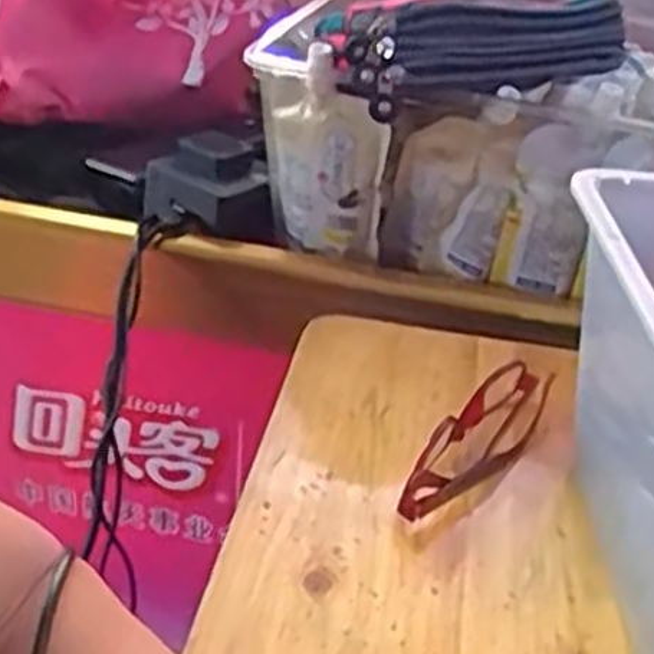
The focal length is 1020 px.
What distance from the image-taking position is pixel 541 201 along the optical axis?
0.628m

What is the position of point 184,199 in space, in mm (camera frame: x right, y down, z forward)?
(-97, -87, 703)

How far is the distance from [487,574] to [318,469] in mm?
98

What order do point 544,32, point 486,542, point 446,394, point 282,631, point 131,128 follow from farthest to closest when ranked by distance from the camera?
point 131,128, point 544,32, point 446,394, point 486,542, point 282,631

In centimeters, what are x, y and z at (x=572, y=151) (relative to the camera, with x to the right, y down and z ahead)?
(15.3, -10.9, 62.8)

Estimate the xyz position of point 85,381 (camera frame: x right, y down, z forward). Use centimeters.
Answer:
(-18.0, 4.1, 77.5)

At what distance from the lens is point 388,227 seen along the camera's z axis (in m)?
0.707

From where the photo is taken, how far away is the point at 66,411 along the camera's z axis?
0.781m

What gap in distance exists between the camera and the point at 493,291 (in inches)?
25.75

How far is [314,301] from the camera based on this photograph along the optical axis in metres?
0.676

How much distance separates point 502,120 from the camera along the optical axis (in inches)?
24.05

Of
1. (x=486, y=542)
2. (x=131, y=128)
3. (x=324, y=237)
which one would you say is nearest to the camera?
(x=486, y=542)

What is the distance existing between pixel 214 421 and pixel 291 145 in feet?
0.711

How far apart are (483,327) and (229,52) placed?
37.6cm

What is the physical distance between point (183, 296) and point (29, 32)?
28.0 cm

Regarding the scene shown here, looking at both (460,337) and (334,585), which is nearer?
(334,585)

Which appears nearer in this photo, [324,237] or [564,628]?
[564,628]

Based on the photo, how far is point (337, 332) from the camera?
23.73 inches

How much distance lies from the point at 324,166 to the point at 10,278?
23.3 centimetres

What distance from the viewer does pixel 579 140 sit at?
2.025 ft

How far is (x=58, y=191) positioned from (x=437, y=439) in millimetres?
383

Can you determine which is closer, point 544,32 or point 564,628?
point 564,628

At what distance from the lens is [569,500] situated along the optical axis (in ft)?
1.578
